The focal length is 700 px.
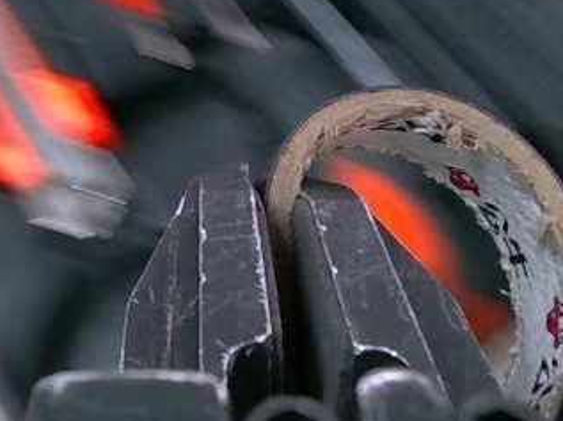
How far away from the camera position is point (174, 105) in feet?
0.582

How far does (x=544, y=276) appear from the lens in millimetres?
105

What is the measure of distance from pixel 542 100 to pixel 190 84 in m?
0.086

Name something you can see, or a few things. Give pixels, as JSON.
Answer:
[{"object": "tape roll", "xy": [464, 215]}]

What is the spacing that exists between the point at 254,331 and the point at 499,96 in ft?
0.421

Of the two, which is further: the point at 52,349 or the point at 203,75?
the point at 203,75

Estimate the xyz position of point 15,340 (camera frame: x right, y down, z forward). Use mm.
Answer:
(-56, 27, 143)

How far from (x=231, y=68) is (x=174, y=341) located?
0.421 feet

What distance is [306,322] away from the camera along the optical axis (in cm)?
7.2

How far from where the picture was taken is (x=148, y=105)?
0.585 feet

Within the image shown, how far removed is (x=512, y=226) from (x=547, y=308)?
0.013m

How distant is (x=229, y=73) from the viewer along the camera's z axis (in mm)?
181

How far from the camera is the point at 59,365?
0.479 ft

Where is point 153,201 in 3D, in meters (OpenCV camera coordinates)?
(-0.030, -0.002, 0.160)

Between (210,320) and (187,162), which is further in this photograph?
(187,162)

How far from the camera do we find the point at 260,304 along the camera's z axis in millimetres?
65

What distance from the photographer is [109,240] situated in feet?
0.521

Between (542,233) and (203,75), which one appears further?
(203,75)
